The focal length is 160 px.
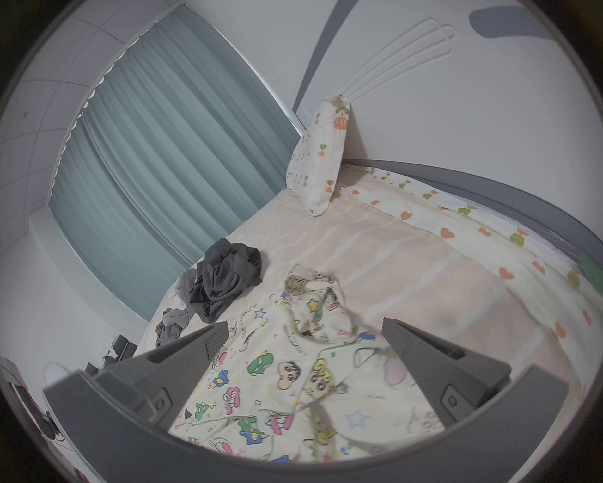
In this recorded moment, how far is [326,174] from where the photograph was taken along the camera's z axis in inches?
20.64

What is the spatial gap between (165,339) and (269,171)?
1.422 metres

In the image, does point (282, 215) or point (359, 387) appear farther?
point (282, 215)

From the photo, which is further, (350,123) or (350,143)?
(350,143)

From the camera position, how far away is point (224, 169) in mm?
1298

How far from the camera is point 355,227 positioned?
356 millimetres

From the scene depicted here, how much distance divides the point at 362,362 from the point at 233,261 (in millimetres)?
399

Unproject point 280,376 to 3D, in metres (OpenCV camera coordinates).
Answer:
(-0.029, 0.190, 0.190)

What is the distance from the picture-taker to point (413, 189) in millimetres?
343

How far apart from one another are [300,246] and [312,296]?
206 mm

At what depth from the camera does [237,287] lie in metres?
0.407

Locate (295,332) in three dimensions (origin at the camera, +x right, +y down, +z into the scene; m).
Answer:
(-0.008, 0.133, 0.221)

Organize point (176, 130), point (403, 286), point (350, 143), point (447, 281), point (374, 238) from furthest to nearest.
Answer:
point (176, 130)
point (350, 143)
point (374, 238)
point (403, 286)
point (447, 281)

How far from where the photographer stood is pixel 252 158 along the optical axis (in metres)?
1.338

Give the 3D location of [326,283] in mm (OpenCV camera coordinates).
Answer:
(44, 72, 275)

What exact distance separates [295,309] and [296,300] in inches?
0.58

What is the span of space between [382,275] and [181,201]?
171.8cm

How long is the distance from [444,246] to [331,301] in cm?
19.1

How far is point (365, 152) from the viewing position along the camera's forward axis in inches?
21.76

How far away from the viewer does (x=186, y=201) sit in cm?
132.7

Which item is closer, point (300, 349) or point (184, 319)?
point (300, 349)

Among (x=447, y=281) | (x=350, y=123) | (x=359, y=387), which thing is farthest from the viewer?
(x=350, y=123)

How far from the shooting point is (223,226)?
150.9 cm
